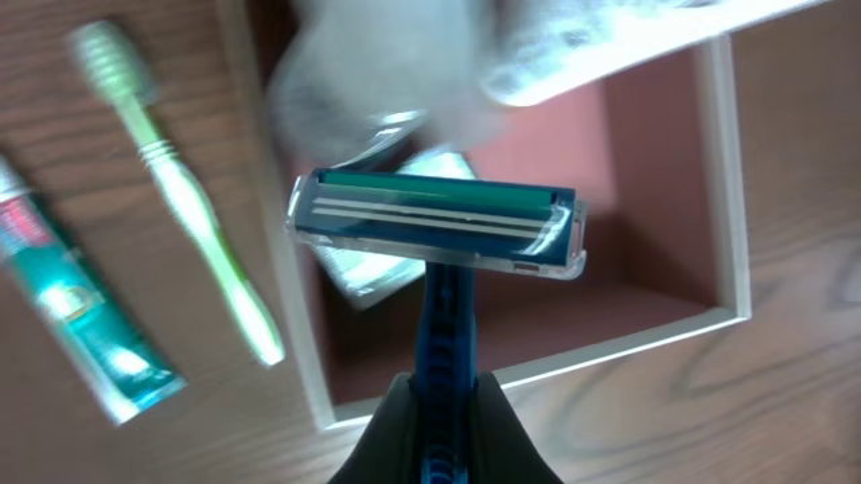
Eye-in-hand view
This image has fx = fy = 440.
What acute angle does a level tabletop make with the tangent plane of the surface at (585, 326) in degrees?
87
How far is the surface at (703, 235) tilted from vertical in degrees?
1
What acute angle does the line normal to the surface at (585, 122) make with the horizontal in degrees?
89
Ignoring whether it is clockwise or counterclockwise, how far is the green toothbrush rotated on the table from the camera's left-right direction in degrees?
67
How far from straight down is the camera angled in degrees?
11
